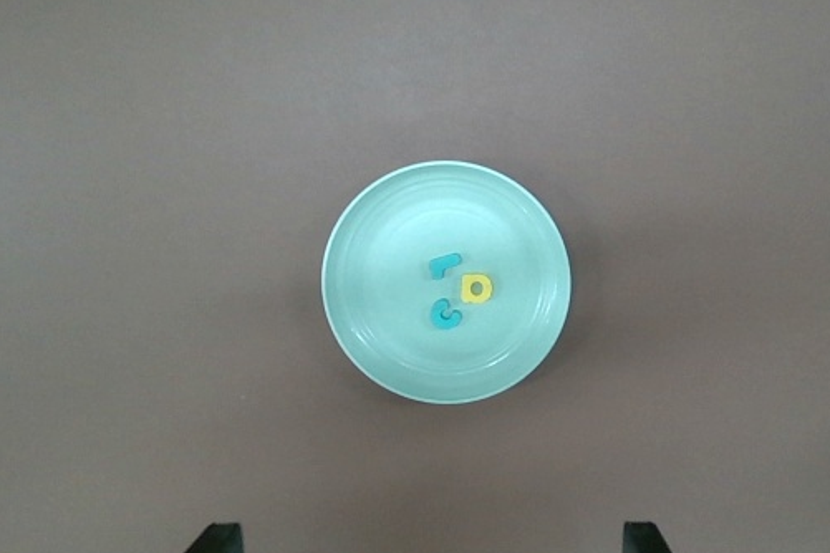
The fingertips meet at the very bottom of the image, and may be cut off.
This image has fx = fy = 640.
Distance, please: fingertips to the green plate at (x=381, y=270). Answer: About 0.374 m straight-line.
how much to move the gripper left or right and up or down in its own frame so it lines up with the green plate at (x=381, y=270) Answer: Shift 0.067 m left and 0.049 m up.
